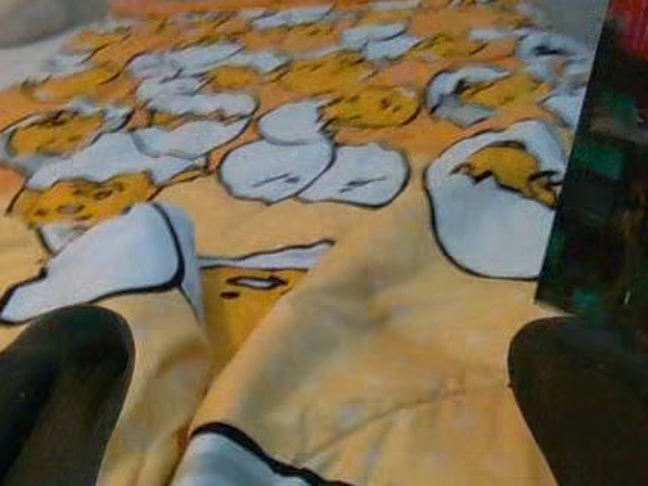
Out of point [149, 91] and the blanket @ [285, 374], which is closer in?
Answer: the blanket @ [285, 374]
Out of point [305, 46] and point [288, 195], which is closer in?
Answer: point [288, 195]
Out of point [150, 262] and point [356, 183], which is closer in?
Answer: point [150, 262]
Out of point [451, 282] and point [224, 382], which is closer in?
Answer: point [224, 382]
